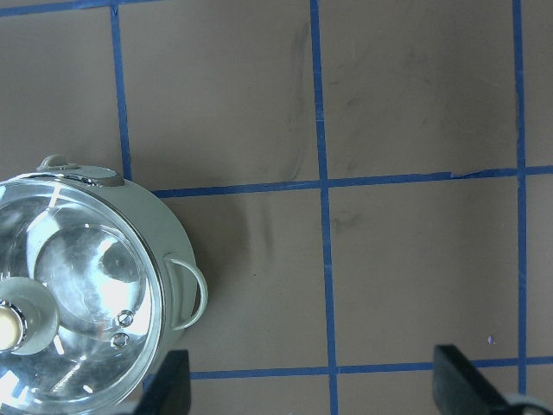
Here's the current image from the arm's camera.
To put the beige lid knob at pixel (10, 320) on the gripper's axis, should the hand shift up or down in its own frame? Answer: down
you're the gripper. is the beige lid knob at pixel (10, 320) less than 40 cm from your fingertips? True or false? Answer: true
